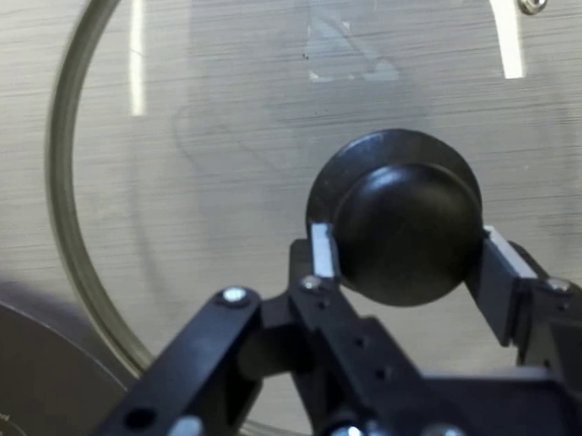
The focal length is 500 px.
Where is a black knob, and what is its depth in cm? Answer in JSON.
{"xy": [409, 228], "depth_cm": 15.4}
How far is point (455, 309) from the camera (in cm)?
31.3
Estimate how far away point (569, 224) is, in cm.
29.4
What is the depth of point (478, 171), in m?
0.29
